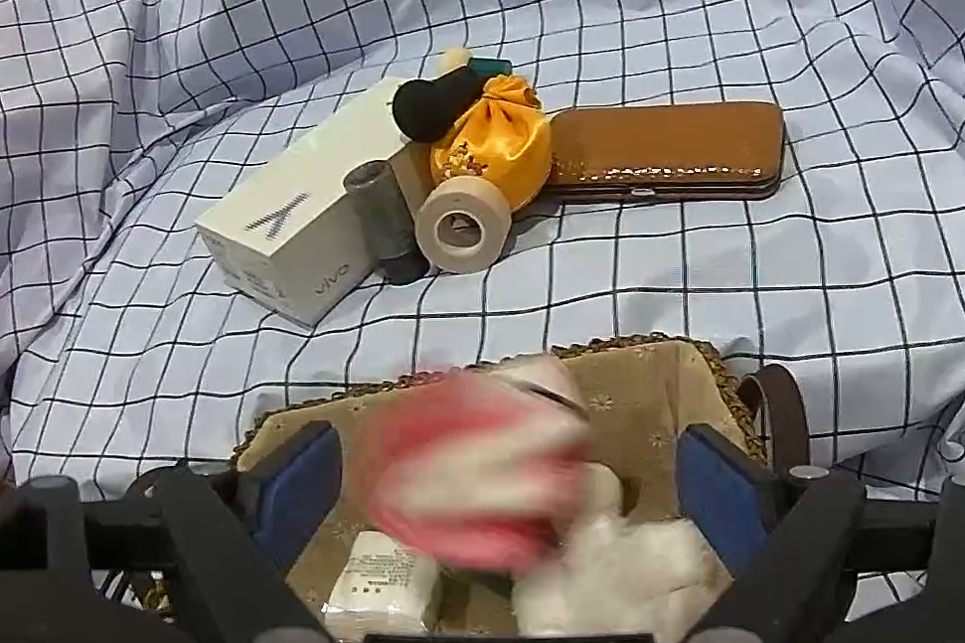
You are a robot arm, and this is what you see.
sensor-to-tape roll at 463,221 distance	0.414 metres
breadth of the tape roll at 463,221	0.054 metres
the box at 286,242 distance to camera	0.393 metres
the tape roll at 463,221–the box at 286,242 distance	0.099 metres
